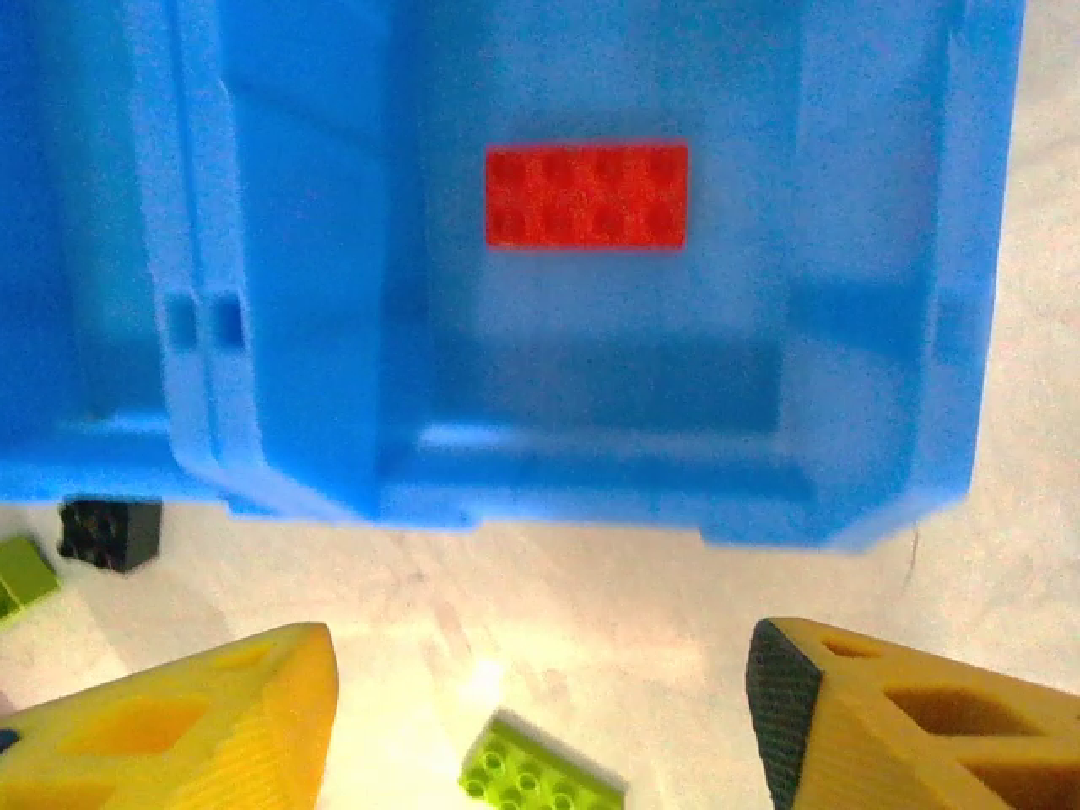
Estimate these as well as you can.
If the bright blue shallow plastic tray seen at (260, 296) were pushed a little toward the left edge of the frame, would it get farther from the centre?
=> Yes
Would lifting the bright blue shallow plastic tray seen at (260, 296) straight up in the picture leave it on the left side of the image?
=> Yes
